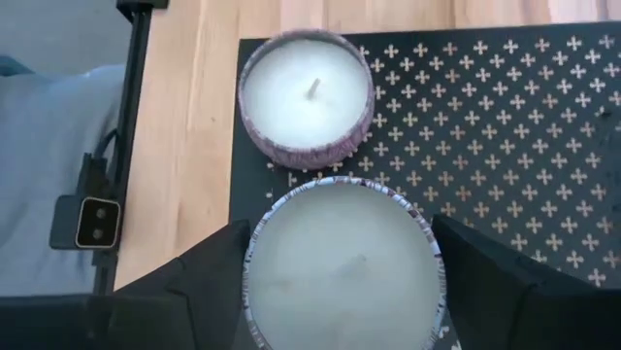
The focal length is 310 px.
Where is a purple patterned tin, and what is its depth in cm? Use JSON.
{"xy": [305, 87], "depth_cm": 14.1}
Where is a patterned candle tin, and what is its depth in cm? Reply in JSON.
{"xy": [298, 158], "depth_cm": 14.0}
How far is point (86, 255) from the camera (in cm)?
46.3
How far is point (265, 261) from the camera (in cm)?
9.4
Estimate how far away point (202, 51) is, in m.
0.33
